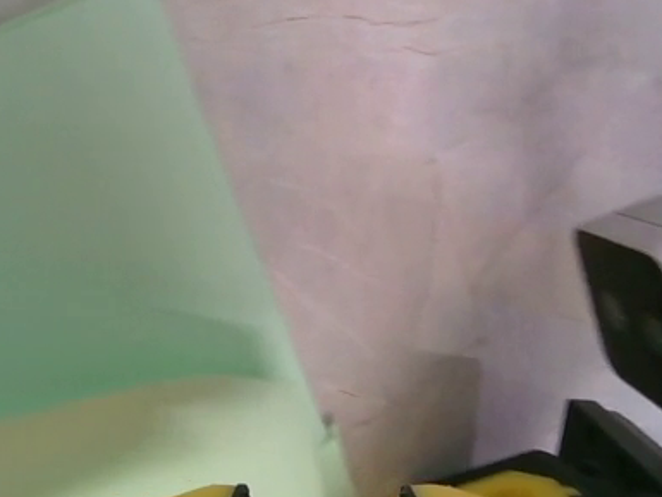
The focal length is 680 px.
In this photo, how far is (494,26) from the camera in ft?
0.532

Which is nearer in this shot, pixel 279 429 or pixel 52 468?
pixel 52 468

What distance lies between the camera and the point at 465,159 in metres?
0.164

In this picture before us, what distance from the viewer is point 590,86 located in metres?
0.202

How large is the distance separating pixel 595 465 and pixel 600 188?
9.2cm

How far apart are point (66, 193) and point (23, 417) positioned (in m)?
0.034

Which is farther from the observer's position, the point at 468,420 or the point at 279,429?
the point at 468,420

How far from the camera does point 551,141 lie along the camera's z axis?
192 mm

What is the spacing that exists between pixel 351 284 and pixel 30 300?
0.223 feet

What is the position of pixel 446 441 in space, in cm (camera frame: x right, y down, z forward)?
(3.2, 5.3, 18.5)

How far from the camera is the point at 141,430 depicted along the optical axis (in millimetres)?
111

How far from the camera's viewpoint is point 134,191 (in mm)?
104

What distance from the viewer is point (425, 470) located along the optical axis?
0.592 feet

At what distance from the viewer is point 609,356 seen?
0.544 ft

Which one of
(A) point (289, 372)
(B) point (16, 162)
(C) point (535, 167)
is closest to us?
(B) point (16, 162)

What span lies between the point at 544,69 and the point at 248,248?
0.344 ft

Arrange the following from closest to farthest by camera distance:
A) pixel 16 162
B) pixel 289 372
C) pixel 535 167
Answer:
1. pixel 16 162
2. pixel 289 372
3. pixel 535 167

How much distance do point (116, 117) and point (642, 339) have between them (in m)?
0.117

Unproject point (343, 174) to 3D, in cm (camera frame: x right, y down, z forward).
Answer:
(0.2, -1.5, 13.6)

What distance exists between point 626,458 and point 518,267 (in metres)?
0.057

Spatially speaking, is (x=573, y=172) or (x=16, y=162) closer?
(x=16, y=162)

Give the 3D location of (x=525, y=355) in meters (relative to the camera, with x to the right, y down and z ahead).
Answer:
(0.059, 0.033, 0.207)

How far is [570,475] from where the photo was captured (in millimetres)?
164
